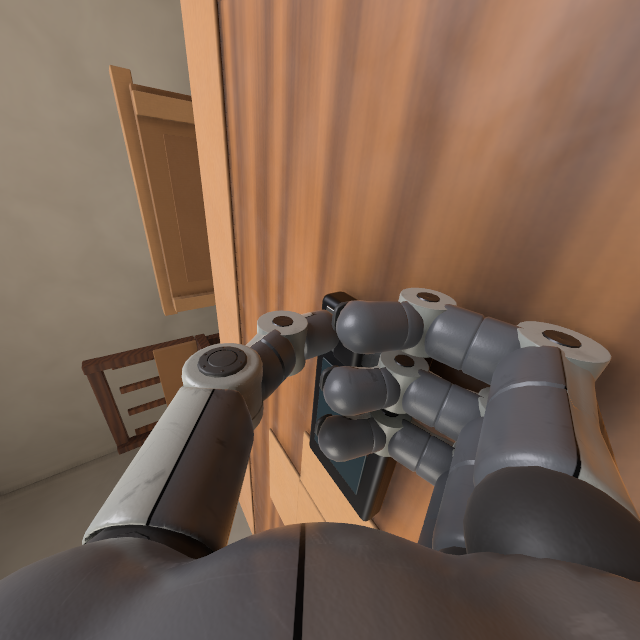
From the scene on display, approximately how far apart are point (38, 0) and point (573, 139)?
8.292 feet

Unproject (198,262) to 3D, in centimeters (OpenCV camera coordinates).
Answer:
(-78.0, -36.9, 173.1)

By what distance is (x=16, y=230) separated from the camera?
65.66 inches

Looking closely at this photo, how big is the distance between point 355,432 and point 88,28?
2520mm

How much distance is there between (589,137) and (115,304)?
105.38 inches

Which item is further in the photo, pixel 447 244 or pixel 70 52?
pixel 70 52

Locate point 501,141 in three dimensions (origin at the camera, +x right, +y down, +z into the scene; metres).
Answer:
(0.067, -0.065, 0.099)

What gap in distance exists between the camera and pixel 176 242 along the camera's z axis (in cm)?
161.2

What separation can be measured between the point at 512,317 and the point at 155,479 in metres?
0.13

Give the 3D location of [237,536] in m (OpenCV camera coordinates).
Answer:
(-0.658, 1.727, 2.150)

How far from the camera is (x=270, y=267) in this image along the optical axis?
0.28m

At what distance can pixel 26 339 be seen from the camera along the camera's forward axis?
192.2cm

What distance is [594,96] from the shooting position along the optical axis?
3.09 inches

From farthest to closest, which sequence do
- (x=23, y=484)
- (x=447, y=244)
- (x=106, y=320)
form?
(x=23, y=484) → (x=106, y=320) → (x=447, y=244)

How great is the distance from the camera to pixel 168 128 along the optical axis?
4.490 feet

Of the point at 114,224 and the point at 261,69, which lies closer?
the point at 261,69

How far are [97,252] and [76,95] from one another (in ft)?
3.02

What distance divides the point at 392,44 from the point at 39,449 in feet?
11.36

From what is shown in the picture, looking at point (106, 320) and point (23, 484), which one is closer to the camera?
point (106, 320)

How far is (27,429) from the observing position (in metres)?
2.17

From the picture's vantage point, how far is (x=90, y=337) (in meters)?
2.14

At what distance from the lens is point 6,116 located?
4.809 ft

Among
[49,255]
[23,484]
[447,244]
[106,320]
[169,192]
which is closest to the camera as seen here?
[447,244]
